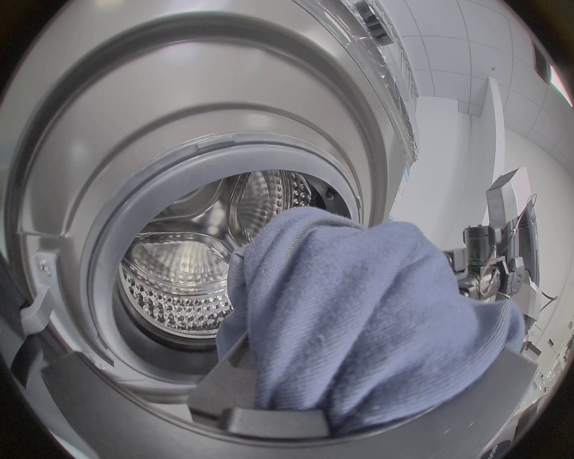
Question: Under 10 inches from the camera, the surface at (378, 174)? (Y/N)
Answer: Y

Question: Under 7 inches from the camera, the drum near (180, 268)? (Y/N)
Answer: N

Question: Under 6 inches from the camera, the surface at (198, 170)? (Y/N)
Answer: Y

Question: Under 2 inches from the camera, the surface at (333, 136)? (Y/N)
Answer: N

